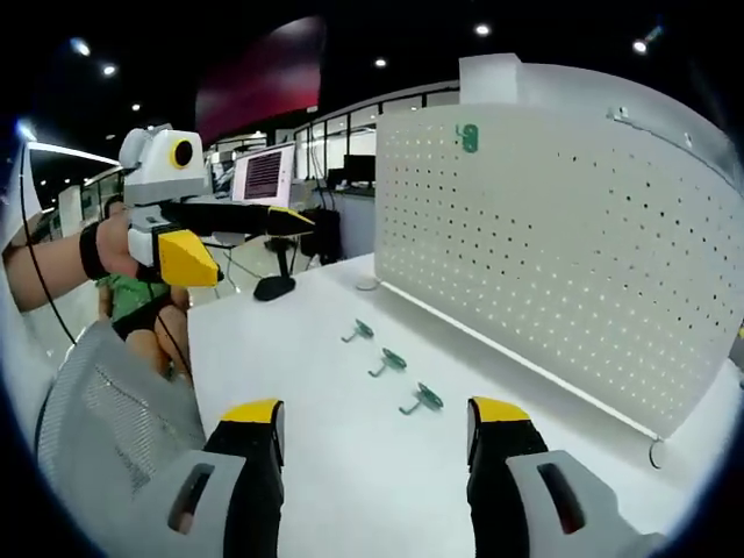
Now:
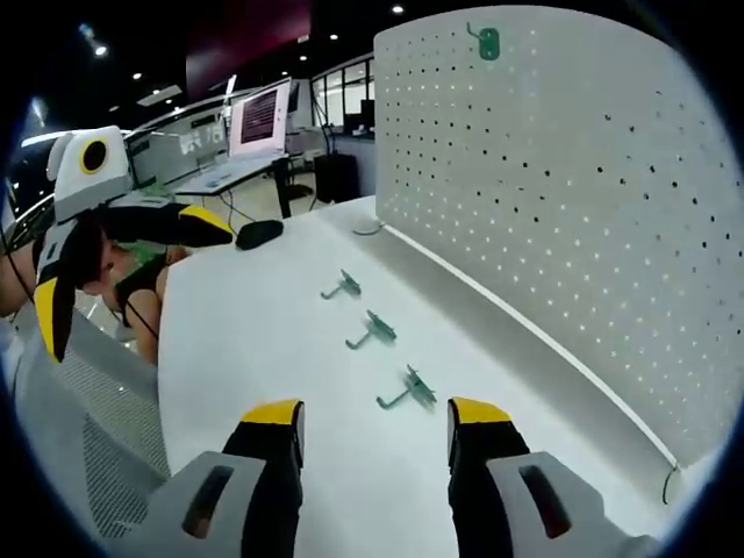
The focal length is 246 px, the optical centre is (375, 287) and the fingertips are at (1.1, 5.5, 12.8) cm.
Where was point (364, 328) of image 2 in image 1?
[380, 362]
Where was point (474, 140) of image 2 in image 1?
[458, 215]
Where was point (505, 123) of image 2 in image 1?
[481, 203]
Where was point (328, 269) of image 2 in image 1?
[340, 318]
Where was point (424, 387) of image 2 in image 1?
[433, 396]
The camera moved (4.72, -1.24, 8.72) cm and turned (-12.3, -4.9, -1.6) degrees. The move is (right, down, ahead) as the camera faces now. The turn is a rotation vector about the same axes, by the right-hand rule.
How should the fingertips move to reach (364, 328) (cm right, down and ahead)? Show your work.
Match in image 1: (380, 362)
Lens distortion: small
With the camera's turn undone = (380, 362) rotated by (12.3, 4.9, 1.6) degrees = (399, 308)
Disparity in x = 399 - 364 = 35 px
Pixels from centre = 399 - 375 = 24 px
Depth = (focal length * move right - pixels from centre * move ahead) / disparity = (246 * 4.72 - 24 * 8.72) / 35 = (1161.12 - 209.28) / 35 = 951.84 / 35 = 27.2 cm
Right of the camera = (x - centre x) * depth / focal length = (364 - 375) * 27.2 / 246 = -1.2 cm
Down from the camera = (y - centre y) * depth / focal length = (328 - 287) * 27.2 / 246 = 4.5 cm
From the fingertips = (right, down, depth) - fingertips = (-1.2, 4.5, 27.2) - (1.1, 5.5, 12.8) = (-2.3, -1.0, 14.4) cm
Between the fingers? no
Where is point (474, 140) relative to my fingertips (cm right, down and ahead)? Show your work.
Match in image 1: (458, 215)
Lens distortion: too large to triangulate
Depth by eye: about 22.5 cm
Right of the camera: about 11.2 cm
Down from the camera: about -16.7 cm
From the fingertips = (right, down, depth) - fingertips = (11.2, -16.7, 22.5) - (1.1, 5.5, 12.8) = (10.1, -22.2, 9.7) cm
Between the fingers? no
